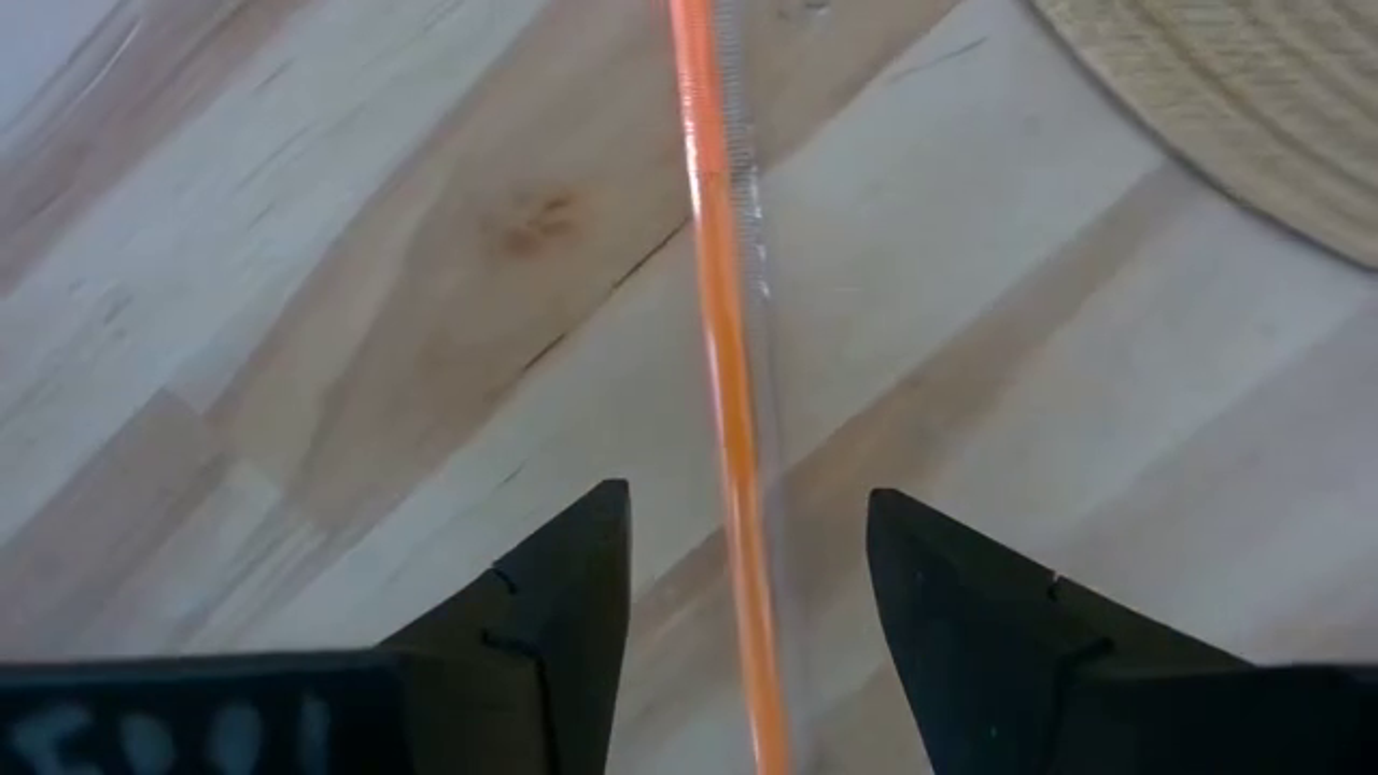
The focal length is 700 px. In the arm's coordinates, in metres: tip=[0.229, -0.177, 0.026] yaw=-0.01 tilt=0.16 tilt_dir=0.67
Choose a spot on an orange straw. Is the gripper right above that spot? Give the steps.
Orange straw: pixel (722, 367)
Spot straight below the gripper: (734, 465)
Offset right in the image ≈ -0.002 m
Offset up in the image ≈ 0.019 m
Image right, in the arm's axes = (cos(yaw), sin(yaw)) = (cos(-0.01), sin(-0.01)) = (1.000, -0.010)
Image up, in the arm's axes = (-sin(yaw), cos(yaw)) = (0.010, 1.000)
Move = offset right * image right + offset up * image up = -0.002 * (1.000, -0.010) + 0.019 * (0.010, 1.000) = (-0.002, 0.019) m
Target = tip + move = (0.229, -0.177) + (-0.002, 0.019) = (0.227, -0.158) m
Distance to move = sqrt((-0.002)^2 + 0.019^2) = 0.019 m
Lined up (within 0.02 m)? 0.019 < 0.02, so yes
